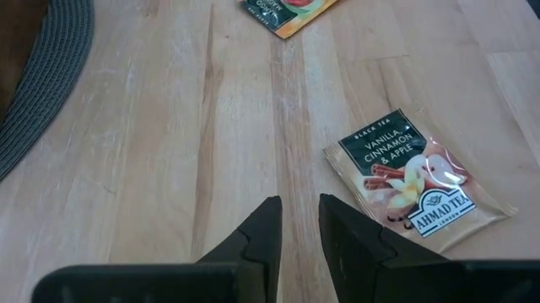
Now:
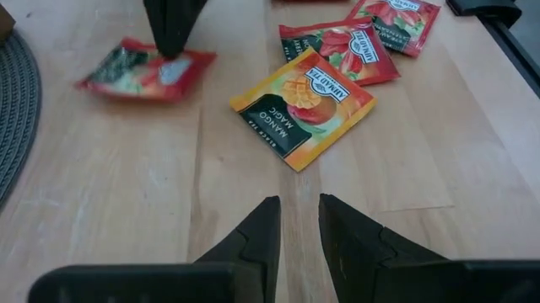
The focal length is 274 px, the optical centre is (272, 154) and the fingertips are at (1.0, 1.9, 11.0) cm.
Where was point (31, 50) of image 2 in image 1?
out of view
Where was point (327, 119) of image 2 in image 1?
[310, 2]
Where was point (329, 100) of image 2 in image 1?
out of view
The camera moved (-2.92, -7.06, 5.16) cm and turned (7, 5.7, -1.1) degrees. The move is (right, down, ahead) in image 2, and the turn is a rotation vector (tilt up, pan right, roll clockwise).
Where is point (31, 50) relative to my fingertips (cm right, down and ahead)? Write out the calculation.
Match in image 1: out of view, so can't triangulate
Estimated depth ≈ 20.8 cm
Right of the camera ≈ -18.5 cm
Down from the camera ≈ -8.0 cm
Offset = (right, down, depth) − fingertips = (-18.5, -8.0, 20.8) − (1.0, 1.9, 11.0) = (-19.5, -9.9, 9.8) cm
Is that point where the fingertips would close? no
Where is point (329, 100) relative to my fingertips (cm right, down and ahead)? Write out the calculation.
Match in image 1: out of view, so can't triangulate
Estimated depth ≈ 17.4 cm
Right of the camera = (x − centre x) × depth / focal length = (329 − 272) × 17.4 / 274 = 3.6 cm
Down from the camera = (y − centre y) × depth / focal length = (100 − 154) × 17.4 / 274 = -3.4 cm
Offset = (right, down, depth) − fingertips = (3.6, -3.4, 17.4) − (1.0, 1.9, 11.0) = (2.6, -5.3, 6.4) cm
Is that point where the fingertips would close? no
